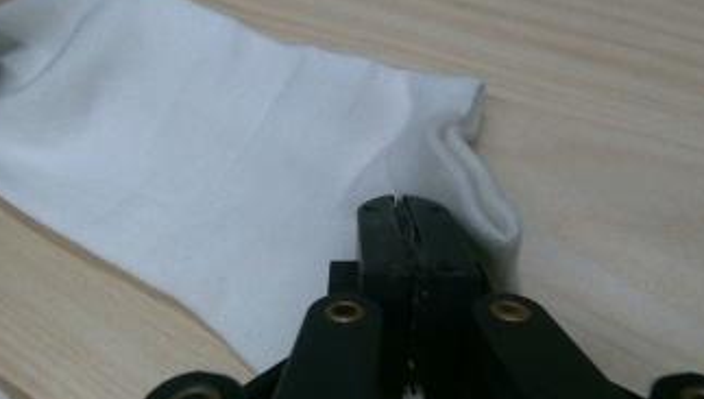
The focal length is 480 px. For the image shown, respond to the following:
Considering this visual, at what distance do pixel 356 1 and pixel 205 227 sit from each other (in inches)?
3.58

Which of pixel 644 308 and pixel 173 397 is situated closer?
pixel 173 397

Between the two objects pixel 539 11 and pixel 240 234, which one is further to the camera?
pixel 539 11

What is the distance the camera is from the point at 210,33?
0.494 ft

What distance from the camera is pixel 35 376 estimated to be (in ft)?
0.387

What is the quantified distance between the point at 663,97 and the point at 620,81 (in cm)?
1.1

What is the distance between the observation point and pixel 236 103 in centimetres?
13.5

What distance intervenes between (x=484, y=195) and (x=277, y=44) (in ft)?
0.285

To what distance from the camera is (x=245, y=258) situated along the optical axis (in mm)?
103

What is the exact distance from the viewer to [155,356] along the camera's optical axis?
115mm

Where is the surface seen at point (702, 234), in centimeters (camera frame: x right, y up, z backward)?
(8.1, -0.8, -10.8)

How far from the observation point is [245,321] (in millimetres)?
96

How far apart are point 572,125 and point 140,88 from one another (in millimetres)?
126

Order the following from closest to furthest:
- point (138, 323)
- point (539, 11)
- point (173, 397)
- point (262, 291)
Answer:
point (173, 397) → point (262, 291) → point (138, 323) → point (539, 11)

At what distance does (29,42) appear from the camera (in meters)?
0.163

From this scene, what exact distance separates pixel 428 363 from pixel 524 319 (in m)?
0.017

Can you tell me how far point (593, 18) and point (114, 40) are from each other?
0.149 m

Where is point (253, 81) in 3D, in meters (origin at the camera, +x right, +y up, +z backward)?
(-0.028, 0.034, -0.137)

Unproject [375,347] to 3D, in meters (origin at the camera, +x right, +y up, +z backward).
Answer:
(0.003, -0.020, -0.063)

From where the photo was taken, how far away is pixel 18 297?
5.04 inches

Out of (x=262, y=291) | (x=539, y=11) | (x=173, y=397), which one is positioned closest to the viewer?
(x=173, y=397)

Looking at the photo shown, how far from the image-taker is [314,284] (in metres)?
0.095

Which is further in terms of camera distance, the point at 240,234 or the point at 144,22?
the point at 144,22
